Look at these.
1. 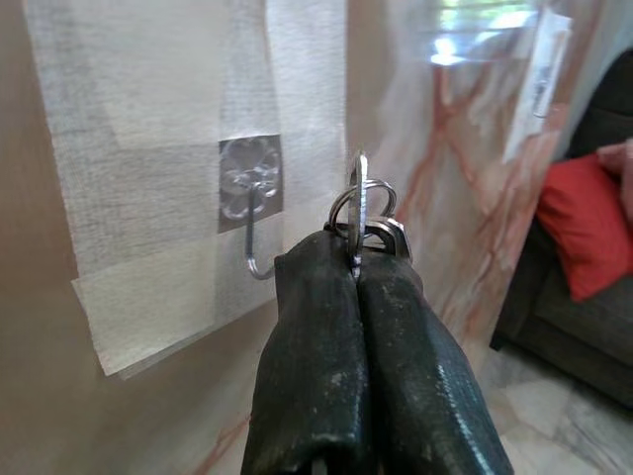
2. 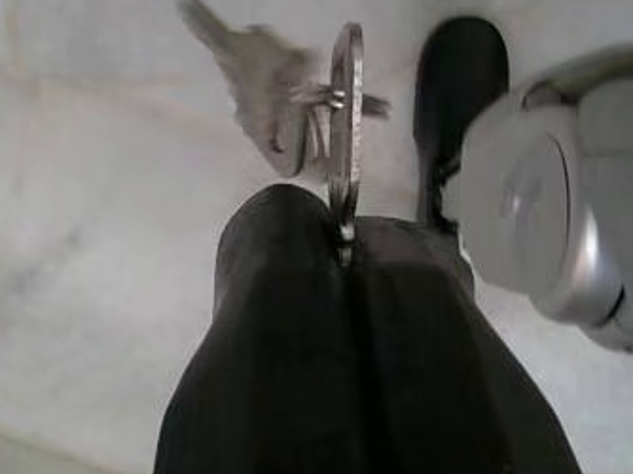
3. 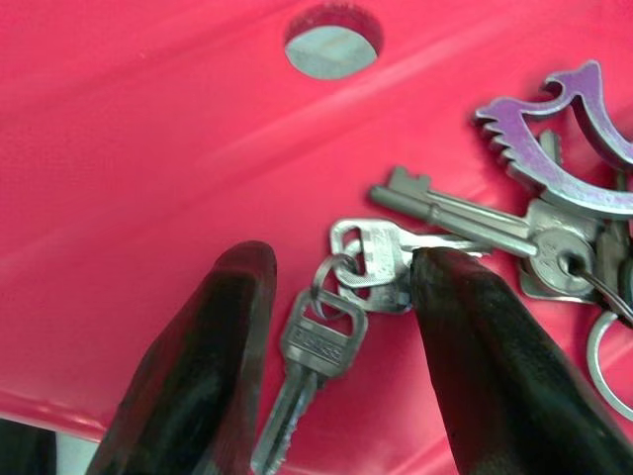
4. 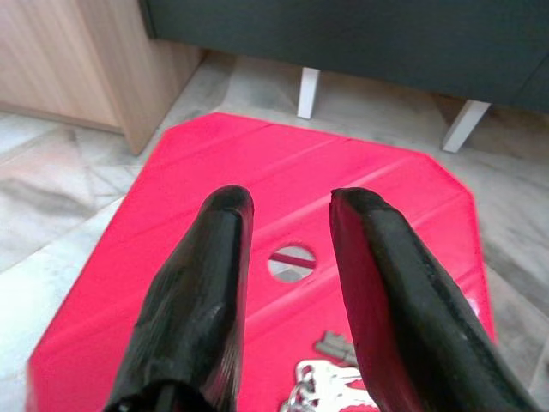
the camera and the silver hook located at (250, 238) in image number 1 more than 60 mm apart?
yes
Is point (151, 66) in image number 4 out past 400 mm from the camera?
yes
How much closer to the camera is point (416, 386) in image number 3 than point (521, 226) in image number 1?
342 mm
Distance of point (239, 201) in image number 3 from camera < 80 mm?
no
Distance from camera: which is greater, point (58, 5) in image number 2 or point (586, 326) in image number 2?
point (58, 5) in image number 2
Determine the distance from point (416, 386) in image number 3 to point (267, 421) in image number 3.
about 38 mm
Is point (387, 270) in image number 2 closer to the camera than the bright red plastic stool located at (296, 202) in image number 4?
yes
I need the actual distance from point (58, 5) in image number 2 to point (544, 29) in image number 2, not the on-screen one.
about 393 mm
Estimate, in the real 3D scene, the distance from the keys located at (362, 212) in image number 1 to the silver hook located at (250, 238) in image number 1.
about 36 mm
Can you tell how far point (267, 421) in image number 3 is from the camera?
about 96 mm
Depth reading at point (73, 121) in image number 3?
about 111 mm
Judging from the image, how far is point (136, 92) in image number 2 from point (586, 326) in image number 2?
about 460 mm
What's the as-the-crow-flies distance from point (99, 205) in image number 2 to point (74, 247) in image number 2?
about 44 mm
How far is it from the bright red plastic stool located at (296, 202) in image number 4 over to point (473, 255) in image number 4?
about 131 mm
